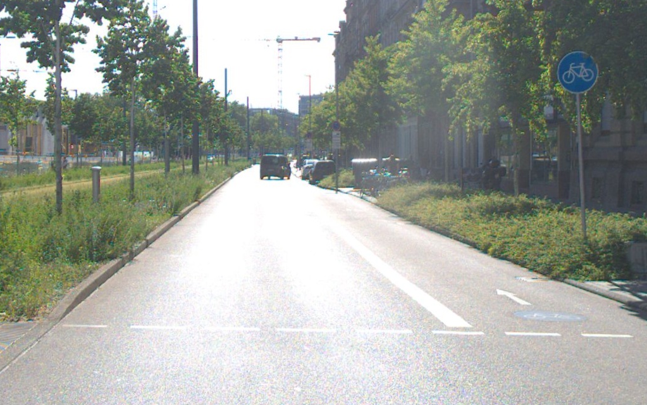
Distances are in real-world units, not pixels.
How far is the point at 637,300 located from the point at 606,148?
21.2 metres

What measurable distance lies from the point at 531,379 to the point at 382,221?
20.6 metres

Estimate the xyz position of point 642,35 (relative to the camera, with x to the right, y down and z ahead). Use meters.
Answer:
(4.58, -2.28, 14.81)

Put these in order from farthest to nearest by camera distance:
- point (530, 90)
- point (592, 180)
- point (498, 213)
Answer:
point (592, 180) > point (530, 90) > point (498, 213)

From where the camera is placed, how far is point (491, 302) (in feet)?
38.1

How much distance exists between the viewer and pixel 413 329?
31.6 feet

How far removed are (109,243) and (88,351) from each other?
262 inches

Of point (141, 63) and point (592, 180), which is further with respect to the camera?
point (592, 180)

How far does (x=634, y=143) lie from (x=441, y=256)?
14468 mm

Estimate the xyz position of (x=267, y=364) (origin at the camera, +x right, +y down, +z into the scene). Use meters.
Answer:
(-0.42, 1.16, 7.76)

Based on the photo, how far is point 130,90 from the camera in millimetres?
26192

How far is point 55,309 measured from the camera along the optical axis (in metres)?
10.1

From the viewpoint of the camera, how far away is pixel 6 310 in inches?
390

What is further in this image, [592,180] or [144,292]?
[592,180]

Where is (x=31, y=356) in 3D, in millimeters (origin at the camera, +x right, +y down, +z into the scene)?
(-2273, 1141, 7902)

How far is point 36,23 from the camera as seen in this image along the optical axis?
1587 cm

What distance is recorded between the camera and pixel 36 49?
16531 mm

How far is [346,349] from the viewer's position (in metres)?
8.49

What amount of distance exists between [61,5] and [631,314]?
33.2ft

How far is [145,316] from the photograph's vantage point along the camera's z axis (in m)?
10.0

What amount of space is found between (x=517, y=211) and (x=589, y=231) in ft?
21.5

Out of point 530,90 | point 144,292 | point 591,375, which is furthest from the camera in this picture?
point 530,90

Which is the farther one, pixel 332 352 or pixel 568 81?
pixel 568 81
